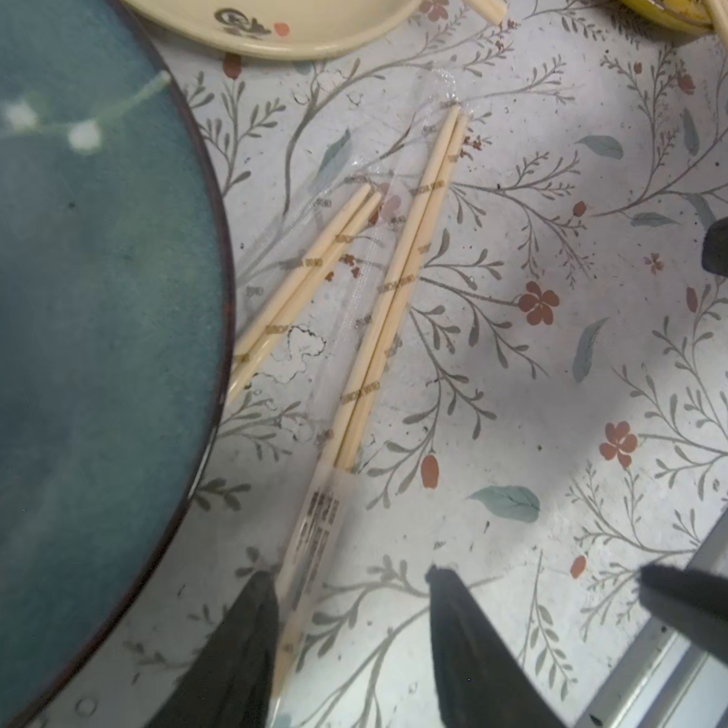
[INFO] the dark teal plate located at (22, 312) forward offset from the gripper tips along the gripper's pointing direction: 0.032 meters.
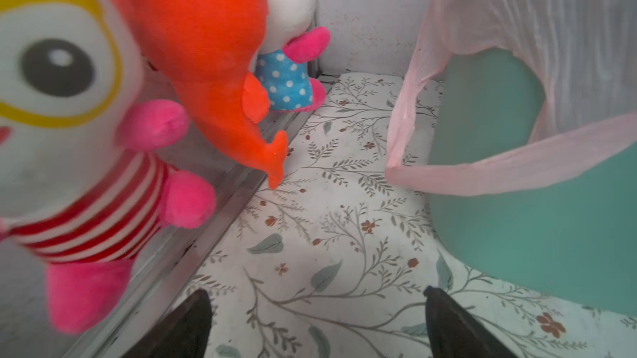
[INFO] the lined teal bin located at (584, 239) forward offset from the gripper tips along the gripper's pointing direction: 0.039 meters.
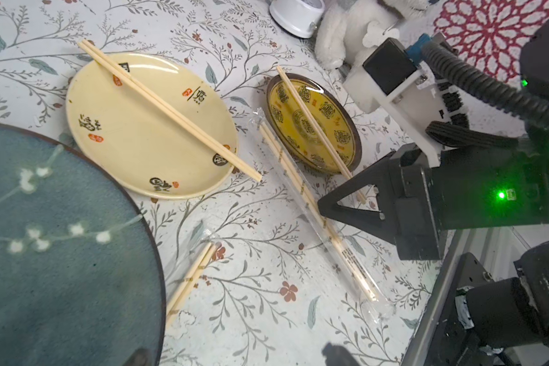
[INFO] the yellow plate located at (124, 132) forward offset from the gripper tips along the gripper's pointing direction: 0.190 meters.
